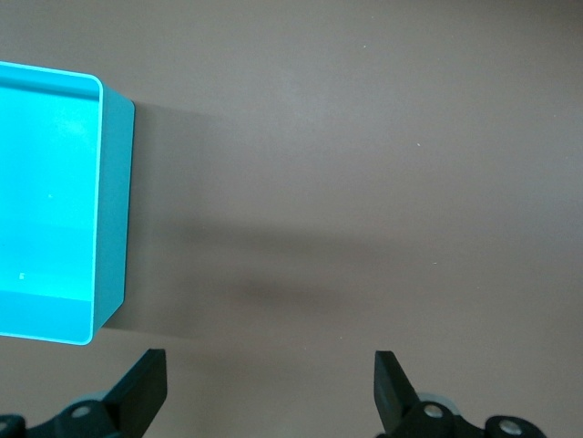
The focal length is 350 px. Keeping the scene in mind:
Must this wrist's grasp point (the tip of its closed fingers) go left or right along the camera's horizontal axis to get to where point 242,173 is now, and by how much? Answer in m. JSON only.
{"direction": "left", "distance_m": 0.063}

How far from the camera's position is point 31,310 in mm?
491

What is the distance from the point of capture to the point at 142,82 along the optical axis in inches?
18.87

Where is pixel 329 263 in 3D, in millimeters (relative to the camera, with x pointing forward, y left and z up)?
(525, -52, -60)

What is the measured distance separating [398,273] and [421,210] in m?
0.099

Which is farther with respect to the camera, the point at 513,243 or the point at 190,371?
the point at 190,371

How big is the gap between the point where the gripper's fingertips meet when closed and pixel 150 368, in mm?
54

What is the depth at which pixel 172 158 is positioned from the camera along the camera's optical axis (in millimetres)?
497

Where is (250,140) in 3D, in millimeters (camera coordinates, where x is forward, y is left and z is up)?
(493, 61, 116)

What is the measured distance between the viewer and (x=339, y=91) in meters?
0.481

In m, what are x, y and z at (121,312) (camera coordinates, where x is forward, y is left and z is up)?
(0.539, 0.265, -0.137)

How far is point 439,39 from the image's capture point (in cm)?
47.0

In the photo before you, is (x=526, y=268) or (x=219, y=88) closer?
(x=219, y=88)

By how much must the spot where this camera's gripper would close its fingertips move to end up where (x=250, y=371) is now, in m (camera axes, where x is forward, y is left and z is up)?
(0.392, 0.058, -0.173)

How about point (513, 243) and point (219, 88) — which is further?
point (513, 243)

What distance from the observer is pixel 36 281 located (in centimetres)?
53.0

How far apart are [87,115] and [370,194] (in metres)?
0.411

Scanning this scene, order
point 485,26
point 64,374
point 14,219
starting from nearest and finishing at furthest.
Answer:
point 485,26, point 14,219, point 64,374

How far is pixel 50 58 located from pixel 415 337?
0.659m

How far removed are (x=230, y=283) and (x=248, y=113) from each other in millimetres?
247

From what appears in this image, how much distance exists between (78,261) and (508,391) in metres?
0.702

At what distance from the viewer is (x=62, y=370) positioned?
1.826ft

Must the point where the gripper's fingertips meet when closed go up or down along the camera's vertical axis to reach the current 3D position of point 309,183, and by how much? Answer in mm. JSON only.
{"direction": "up", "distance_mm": 118}

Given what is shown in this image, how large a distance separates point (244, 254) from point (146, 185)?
0.172 metres

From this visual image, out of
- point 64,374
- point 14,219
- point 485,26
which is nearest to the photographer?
point 485,26

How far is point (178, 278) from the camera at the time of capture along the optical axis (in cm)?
52.9

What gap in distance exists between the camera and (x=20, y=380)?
560 mm
